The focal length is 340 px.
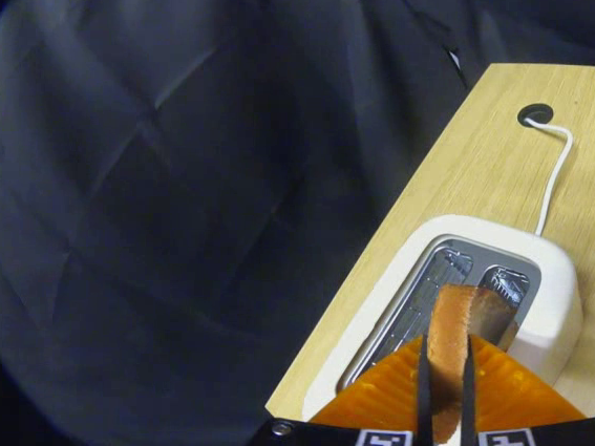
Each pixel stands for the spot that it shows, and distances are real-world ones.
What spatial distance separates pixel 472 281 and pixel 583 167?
0.911 ft

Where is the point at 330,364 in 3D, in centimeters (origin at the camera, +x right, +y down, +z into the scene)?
(1.4, 11.5, 23.1)

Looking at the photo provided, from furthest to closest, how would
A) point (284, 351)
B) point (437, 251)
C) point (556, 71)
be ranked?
point (284, 351) > point (556, 71) > point (437, 251)

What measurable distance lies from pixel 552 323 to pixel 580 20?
27.22 inches

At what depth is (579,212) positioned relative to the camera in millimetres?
276

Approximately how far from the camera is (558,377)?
21.5cm

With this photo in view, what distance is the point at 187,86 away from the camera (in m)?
0.641

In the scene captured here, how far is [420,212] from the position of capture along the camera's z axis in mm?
448

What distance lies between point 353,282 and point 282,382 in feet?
0.672

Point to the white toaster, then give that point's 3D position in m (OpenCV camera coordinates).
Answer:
[548,302], at (0.121, 0.051, 0.136)

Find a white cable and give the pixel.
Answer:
(555, 173)

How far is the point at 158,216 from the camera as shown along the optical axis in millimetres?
690

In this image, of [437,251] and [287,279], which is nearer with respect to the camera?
[437,251]

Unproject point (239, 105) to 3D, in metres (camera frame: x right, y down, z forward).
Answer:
(-0.142, -0.274, 0.702)

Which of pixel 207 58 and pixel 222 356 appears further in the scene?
pixel 222 356

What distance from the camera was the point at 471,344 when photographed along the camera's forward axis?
11.9 cm

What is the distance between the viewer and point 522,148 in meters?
0.375

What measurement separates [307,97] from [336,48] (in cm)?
15.1

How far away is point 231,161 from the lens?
0.727m
